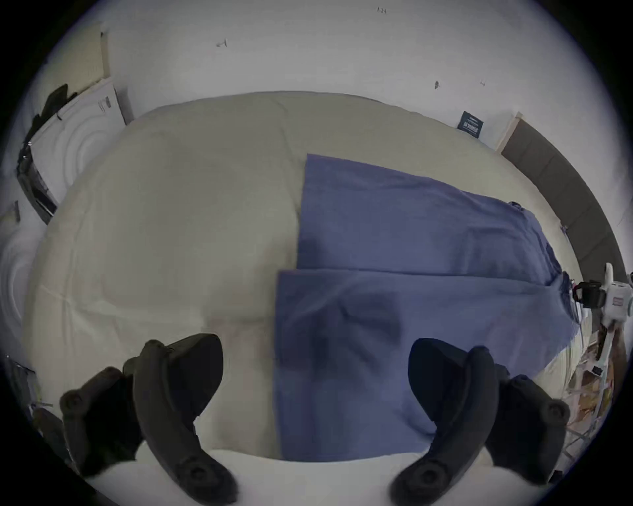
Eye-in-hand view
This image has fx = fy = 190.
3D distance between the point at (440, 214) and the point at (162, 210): 357 millimeters
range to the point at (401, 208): 208 millimeters
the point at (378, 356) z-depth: 123 millimeters
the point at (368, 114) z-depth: 422 millimeters
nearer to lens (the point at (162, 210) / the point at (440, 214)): The point at (162, 210)
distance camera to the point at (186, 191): 191 millimeters
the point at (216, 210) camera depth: 179 millimeters
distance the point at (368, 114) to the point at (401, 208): 406 millimeters
